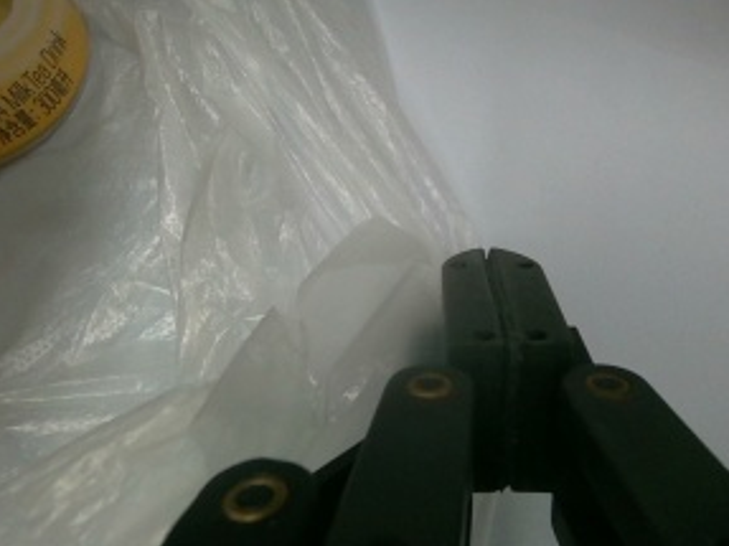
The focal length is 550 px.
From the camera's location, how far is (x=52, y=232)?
0.436 ft

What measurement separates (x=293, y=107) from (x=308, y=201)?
2.7 cm

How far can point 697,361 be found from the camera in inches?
4.23

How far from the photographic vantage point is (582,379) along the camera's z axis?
2.79 inches

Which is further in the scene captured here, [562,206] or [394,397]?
[562,206]

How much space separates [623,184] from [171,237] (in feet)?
0.34

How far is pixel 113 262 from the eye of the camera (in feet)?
0.42

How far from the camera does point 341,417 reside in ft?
0.31

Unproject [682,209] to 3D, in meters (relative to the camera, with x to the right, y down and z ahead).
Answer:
(0.074, -0.015, 0.119)

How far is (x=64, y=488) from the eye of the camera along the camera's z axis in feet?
0.37

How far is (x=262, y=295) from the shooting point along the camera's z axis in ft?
0.41

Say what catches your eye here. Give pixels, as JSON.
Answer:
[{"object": "clear film", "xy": [359, 273]}]

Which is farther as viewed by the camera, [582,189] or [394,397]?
[582,189]

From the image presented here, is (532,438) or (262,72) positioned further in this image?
(262,72)

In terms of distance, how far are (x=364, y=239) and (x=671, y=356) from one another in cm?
7.0

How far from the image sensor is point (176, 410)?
11.7cm

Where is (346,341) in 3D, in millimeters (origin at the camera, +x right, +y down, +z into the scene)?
(-3, 12, 98)
